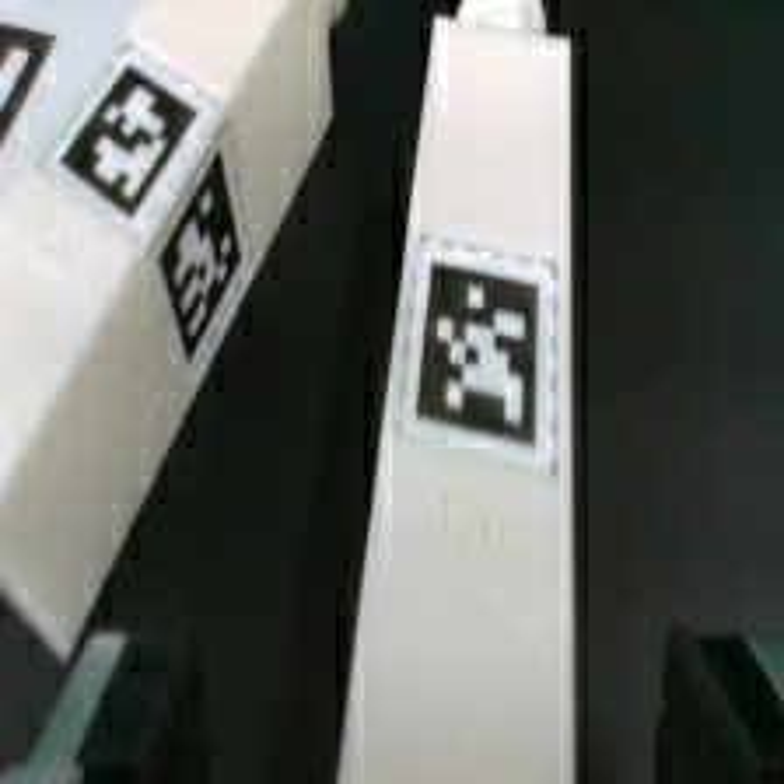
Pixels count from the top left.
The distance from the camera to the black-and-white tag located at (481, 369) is 9 cm.
